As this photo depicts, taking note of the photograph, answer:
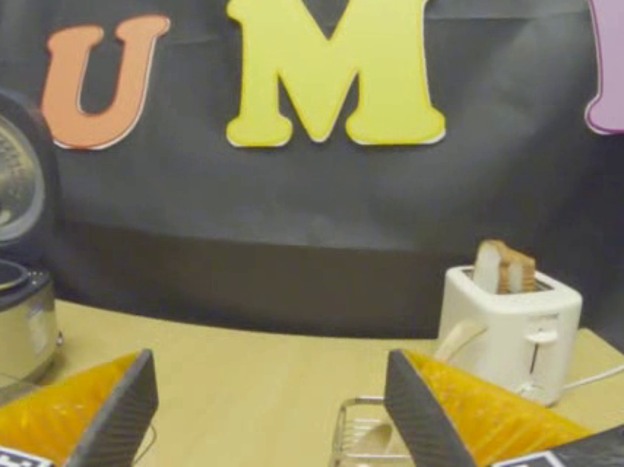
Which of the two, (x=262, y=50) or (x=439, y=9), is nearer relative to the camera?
(x=439, y=9)

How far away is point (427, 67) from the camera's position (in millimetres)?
662

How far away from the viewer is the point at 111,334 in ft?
2.40

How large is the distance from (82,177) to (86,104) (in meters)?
0.17

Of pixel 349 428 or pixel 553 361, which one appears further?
pixel 553 361

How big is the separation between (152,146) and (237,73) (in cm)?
21.6

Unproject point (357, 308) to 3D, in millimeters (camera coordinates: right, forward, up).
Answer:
(73, 745, -134)

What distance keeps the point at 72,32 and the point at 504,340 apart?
1.05 metres

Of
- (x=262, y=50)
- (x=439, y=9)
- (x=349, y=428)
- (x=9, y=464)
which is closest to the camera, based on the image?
(x=9, y=464)

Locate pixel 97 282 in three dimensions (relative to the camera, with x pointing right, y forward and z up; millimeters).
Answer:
(-417, 874, -116)

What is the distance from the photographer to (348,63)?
0.70 meters

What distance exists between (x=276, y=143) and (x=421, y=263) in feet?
1.01

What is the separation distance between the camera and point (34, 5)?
90.4 centimetres

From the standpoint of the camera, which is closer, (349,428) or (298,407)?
(349,428)

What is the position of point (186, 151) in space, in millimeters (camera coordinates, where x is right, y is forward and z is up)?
(-216, 800, 162)

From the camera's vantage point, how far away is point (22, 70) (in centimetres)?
91.2

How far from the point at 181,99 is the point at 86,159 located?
24.8cm

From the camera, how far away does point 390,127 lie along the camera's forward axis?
689 millimetres

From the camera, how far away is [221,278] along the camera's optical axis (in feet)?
2.61

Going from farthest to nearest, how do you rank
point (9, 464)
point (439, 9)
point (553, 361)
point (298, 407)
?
1. point (439, 9)
2. point (298, 407)
3. point (553, 361)
4. point (9, 464)

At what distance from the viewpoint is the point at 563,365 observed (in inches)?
18.16

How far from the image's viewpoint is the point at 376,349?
27.87 inches

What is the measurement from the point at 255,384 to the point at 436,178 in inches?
16.01
